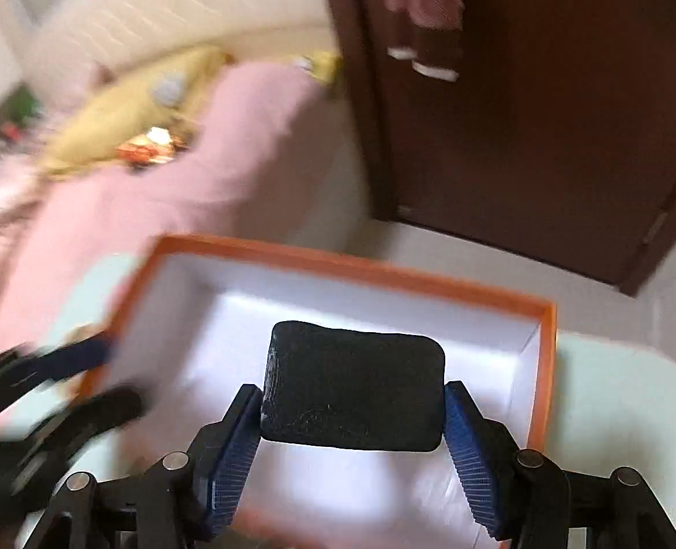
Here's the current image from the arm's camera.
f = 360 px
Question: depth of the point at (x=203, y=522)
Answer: Approx. 5.7 cm.

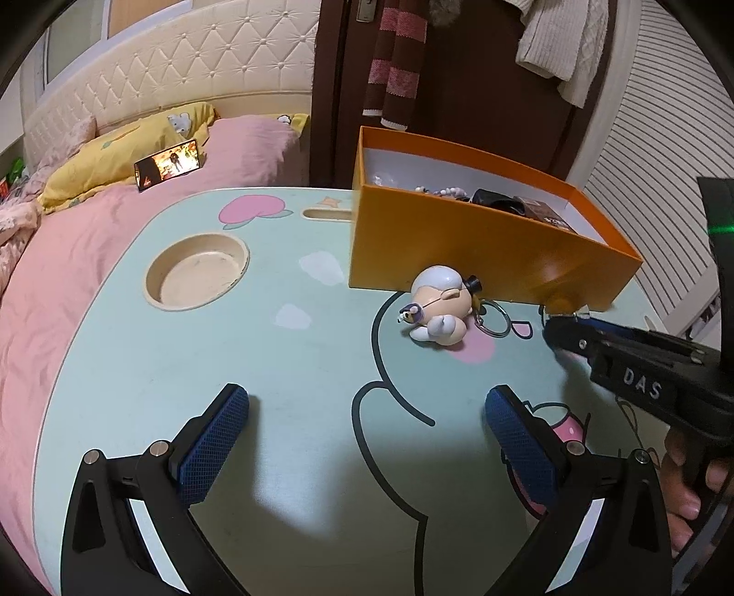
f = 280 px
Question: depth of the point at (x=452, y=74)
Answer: Approx. 51.6 cm.

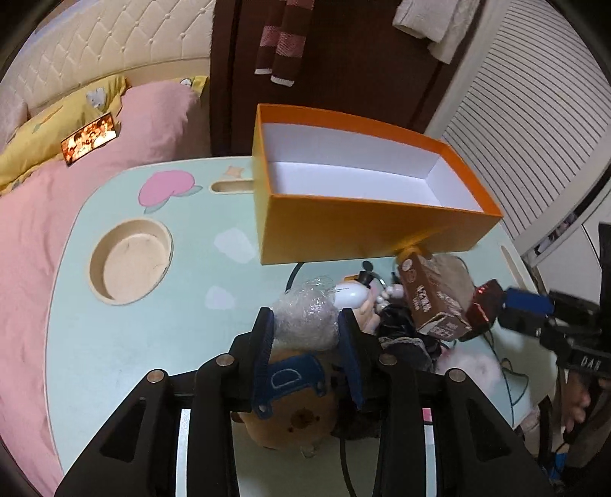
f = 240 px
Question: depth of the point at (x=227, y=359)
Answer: Approx. 7.8 cm.

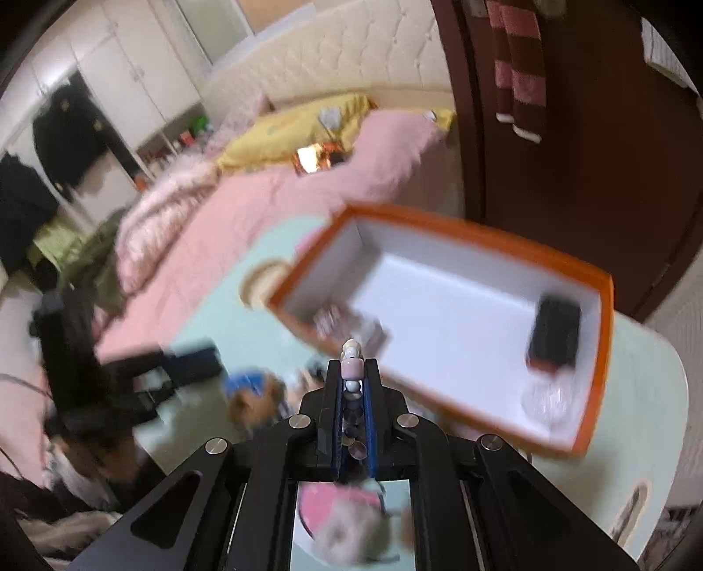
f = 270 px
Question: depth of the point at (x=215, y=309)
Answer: Approx. 32.4 cm.

